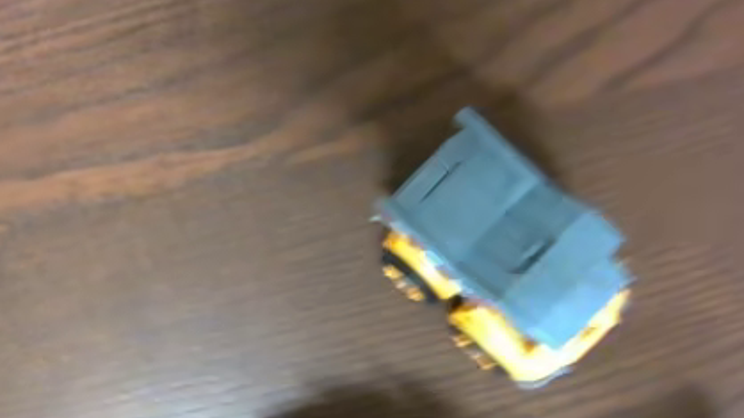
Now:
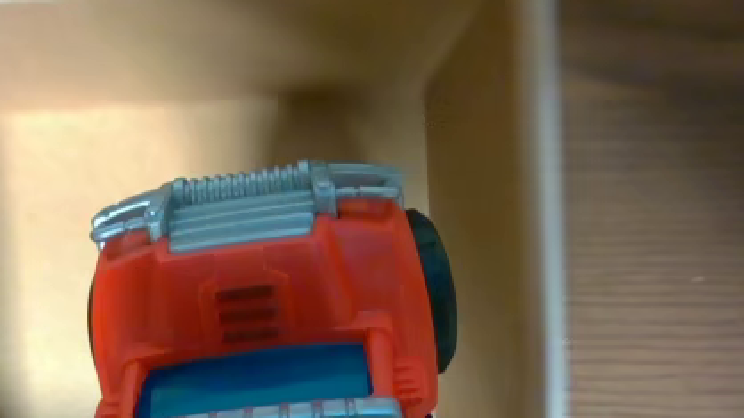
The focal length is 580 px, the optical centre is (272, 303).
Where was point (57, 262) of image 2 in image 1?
out of view
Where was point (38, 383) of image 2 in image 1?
out of view
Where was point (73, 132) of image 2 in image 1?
out of view
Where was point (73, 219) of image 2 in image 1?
out of view
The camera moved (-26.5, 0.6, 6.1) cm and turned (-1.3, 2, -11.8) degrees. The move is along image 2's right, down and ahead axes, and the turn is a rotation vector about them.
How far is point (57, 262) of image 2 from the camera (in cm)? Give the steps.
Match in image 1: out of view, so can't triangulate
Depth by eye ≈ 22.3 cm
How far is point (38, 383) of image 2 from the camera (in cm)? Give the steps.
Match in image 1: out of view, so can't triangulate
Depth by eye ≈ 22.6 cm
